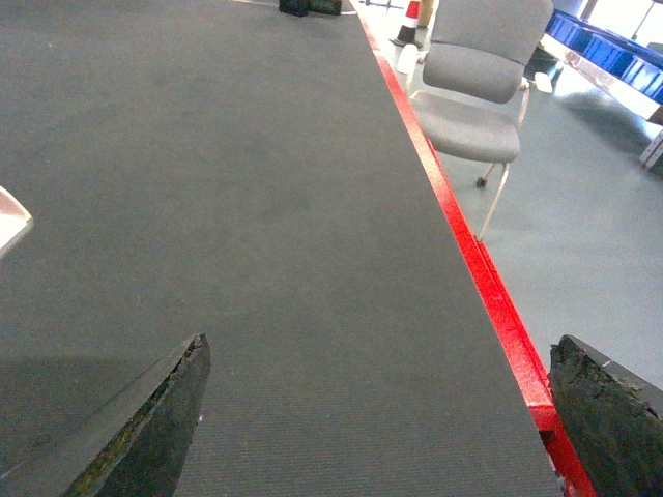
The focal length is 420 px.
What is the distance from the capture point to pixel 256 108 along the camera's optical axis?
70.5 centimetres

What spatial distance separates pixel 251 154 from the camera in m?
0.60

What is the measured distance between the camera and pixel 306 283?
1.410 ft

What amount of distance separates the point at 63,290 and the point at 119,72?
1.675ft

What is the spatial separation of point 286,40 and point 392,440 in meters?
0.92

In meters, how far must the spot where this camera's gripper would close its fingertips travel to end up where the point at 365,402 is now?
0.26

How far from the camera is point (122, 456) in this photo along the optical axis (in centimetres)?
6.6

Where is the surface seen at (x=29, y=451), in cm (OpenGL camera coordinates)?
(-20.9, -13.1, -27.9)

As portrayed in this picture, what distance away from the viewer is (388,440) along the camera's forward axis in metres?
0.32

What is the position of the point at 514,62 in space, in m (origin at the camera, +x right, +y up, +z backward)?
(0.690, 0.776, -1.625)

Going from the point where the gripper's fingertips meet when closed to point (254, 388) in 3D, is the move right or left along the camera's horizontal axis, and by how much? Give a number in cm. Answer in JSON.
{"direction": "left", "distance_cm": 7.8}

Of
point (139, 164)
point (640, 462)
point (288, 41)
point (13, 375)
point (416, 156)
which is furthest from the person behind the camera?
point (288, 41)

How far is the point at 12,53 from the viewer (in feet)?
2.32

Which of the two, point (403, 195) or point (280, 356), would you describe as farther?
point (403, 195)

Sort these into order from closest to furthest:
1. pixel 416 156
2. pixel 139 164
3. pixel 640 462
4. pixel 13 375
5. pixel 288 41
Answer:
pixel 640 462
pixel 13 375
pixel 139 164
pixel 416 156
pixel 288 41

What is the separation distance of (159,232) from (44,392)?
0.632 feet

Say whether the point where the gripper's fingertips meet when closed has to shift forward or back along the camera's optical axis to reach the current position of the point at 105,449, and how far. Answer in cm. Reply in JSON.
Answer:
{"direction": "back", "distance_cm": 3.7}

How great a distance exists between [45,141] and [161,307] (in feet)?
1.12

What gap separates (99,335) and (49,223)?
0.555ft

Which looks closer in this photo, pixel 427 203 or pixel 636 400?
pixel 636 400

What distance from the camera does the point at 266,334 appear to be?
14.72 inches

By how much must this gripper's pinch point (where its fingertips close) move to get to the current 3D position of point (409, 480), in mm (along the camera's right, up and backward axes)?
(43, -142, -203)

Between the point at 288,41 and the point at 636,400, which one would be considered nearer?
the point at 636,400

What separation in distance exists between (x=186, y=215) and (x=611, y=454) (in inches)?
18.38

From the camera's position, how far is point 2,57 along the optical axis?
0.69 m

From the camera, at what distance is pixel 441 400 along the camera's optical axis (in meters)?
0.35

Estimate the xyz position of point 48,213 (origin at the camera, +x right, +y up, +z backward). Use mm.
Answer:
(-315, 48, -444)
